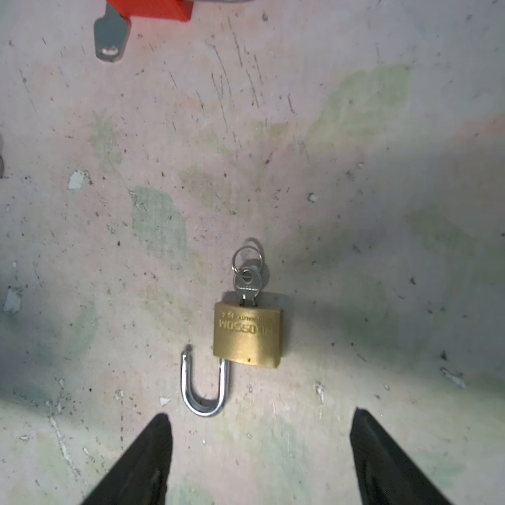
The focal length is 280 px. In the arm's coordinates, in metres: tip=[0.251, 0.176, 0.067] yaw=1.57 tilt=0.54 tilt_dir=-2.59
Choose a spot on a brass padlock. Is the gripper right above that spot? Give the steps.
Brass padlock: at (248, 335)
Spot straight below the gripper: (286, 367)
Offset right in the image: about -0.016 m
Offset up in the image: about 0.017 m
Image right, in the arm's axes = (cos(yaw), sin(yaw)) = (cos(1.57), sin(1.57)) = (0.001, 1.000)
Image up, in the arm's axes = (-sin(yaw), cos(yaw)) = (-1.000, 0.001)
Move = offset right * image right + offset up * image up = -0.016 * (0.001, 1.000) + 0.017 * (-1.000, 0.001) = (-0.017, -0.016) m
New position = tip + move = (0.251, 0.176) + (-0.017, -0.016) = (0.234, 0.160) m
Distance to move = sqrt((-0.017)^2 + (-0.016)^2) = 0.023 m
Lined up (within 0.02 m)? 0.023 >= 0.02, so no
